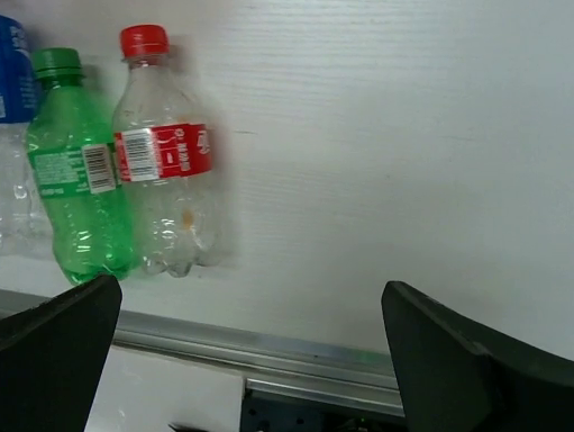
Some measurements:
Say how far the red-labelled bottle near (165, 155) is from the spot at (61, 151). 7.4 cm.
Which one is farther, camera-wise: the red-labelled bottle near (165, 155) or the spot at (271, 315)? The spot at (271, 315).
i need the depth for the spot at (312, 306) 33.7 cm.
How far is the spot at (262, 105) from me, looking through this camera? 30.9 cm.
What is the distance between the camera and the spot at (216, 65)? 30.9 cm.
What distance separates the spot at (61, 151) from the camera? 28.2 cm.
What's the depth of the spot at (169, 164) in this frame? 27.1 cm.
